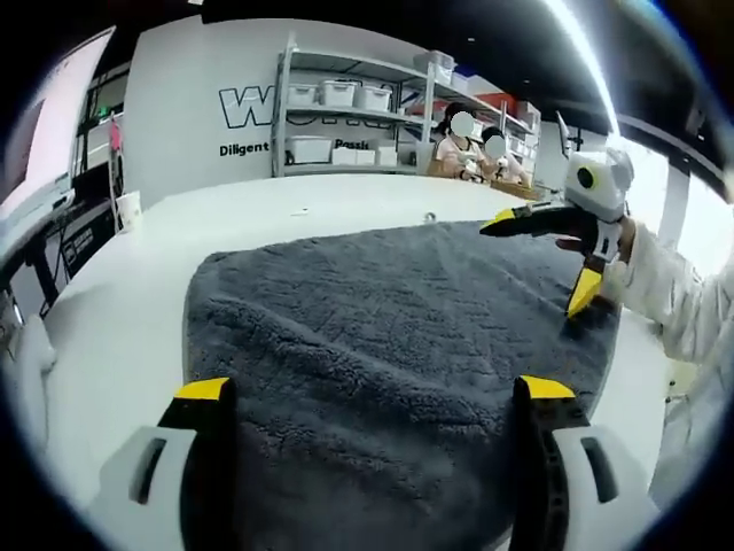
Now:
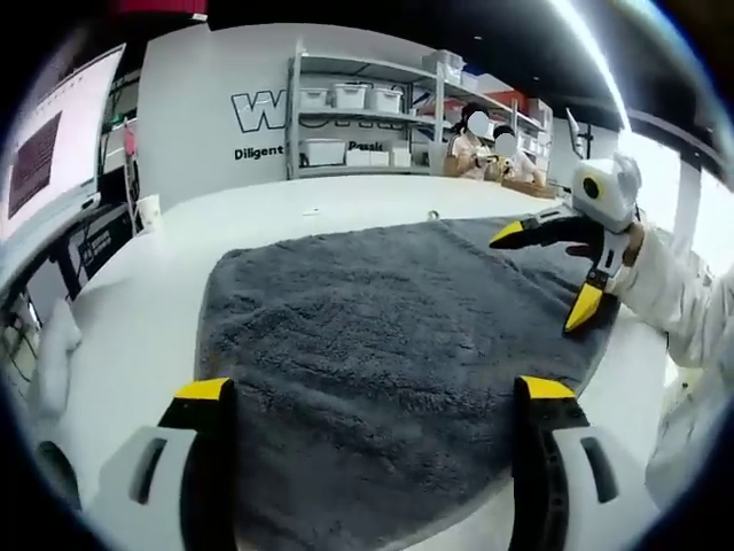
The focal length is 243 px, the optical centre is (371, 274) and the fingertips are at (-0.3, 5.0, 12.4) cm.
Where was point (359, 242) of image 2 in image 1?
[355, 246]
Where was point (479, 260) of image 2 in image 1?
[482, 266]
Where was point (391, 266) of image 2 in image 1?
[390, 274]
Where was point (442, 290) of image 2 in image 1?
[447, 302]
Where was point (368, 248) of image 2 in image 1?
[366, 253]
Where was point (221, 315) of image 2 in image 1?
[206, 328]
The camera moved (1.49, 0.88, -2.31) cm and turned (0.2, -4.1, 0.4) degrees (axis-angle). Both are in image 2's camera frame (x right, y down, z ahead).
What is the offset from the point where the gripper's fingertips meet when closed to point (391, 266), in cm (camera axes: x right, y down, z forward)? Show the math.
Same point in image 1: (390, 274)
Lens distortion: small
Without the rotation = (390, 274) rotated by (-0.2, 4.1, -0.4) degrees = (408, 275)
Disparity in x = 408 - 391 = 17 px
Pixels from centre = 408 - 371 = 37 px
Depth = (focal length * move right - pixels from centre * move ahead) / disparity = (243 * 1.49 - 37 * (-2.31)) / 17 = (362.07 - (-85.47)) / 17 = 447.54 / 17 = 26.3 cm
Right of the camera = (x - centre x) * depth / focal length = (391 - 371) * 26.3 / 243 = 2.2 cm
Down from the camera = (y - centre y) * depth / focal length = (266 - 274) * 26.3 / 243 = -0.9 cm
Offset = (right, down, depth) - fingertips = (2.2, -0.9, 26.3) - (-0.3, 5.0, 12.4) = (2.5, -5.9, 13.9) cm
Between the fingers? no
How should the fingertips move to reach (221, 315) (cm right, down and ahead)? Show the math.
Same point in image 1: (206, 328)
Lens distortion: too large to triangulate
Estimated depth ≈ 17.0 cm
Right of the camera ≈ -12.3 cm
Down from the camera ≈ 3.3 cm
Offset = (right, down, depth) - fingertips = (-12.3, 3.3, 17.0) - (-0.3, 5.0, 12.4) = (-12.0, -1.7, 4.6) cm
Between the fingers? no
